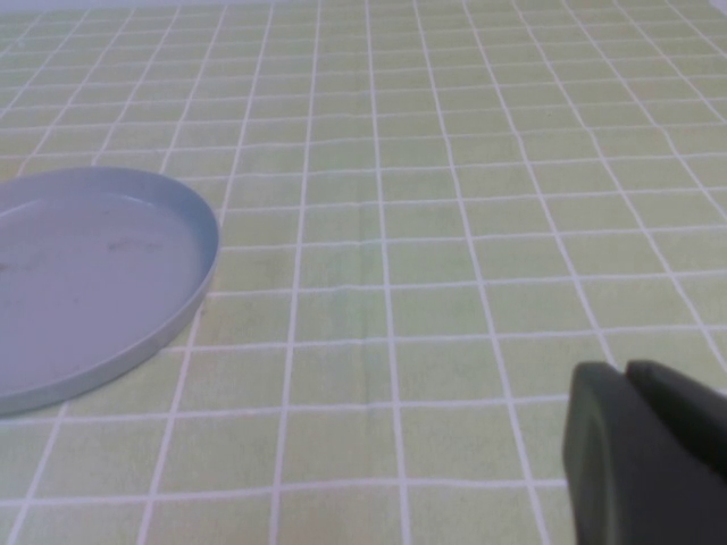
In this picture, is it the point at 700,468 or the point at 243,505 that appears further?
the point at 243,505

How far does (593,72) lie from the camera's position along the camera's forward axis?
563 millimetres

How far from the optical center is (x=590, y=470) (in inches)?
4.23

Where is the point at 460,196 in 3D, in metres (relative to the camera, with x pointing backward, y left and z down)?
(-0.432, -0.062, -0.057)

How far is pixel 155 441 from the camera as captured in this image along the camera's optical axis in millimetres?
296

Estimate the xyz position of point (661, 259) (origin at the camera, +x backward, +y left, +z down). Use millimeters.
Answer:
(-373, -161, -15)

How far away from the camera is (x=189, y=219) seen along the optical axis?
414mm

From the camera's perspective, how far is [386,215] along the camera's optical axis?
42.1 cm

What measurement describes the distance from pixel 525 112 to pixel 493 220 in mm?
145

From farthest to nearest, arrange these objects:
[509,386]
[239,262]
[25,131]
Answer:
1. [25,131]
2. [239,262]
3. [509,386]

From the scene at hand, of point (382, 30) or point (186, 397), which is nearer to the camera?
point (186, 397)

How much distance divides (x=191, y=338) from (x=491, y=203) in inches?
7.80

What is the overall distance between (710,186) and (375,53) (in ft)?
1.04

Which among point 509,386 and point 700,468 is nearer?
point 700,468

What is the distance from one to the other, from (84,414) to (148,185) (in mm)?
175

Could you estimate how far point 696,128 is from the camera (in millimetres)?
480

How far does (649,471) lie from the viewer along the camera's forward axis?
81mm

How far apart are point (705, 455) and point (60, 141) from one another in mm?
523

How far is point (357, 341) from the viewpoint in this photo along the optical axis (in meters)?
0.34

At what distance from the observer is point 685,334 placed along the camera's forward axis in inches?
12.96

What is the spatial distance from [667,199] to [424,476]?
248mm

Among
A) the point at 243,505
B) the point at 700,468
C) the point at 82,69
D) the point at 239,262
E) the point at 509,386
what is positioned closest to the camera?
the point at 700,468

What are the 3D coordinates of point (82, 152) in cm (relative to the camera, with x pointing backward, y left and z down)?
(-50.2, 20.1, -9.7)
